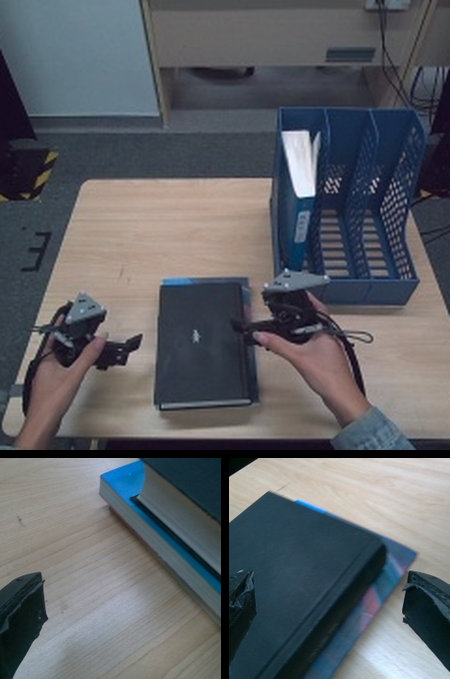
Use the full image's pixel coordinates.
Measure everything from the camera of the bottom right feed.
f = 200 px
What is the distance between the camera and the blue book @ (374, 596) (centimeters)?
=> Depth: 18.3 centimeters.
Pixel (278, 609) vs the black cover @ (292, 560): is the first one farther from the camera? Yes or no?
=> No.
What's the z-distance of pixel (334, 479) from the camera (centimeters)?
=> Approximately 35.0 centimeters.
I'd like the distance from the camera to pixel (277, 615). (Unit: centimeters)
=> Around 14.2 centimeters.
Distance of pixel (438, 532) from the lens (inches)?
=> About 10.3 inches from the camera.
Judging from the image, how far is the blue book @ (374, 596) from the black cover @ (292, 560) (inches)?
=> Estimated: 3.1 inches.
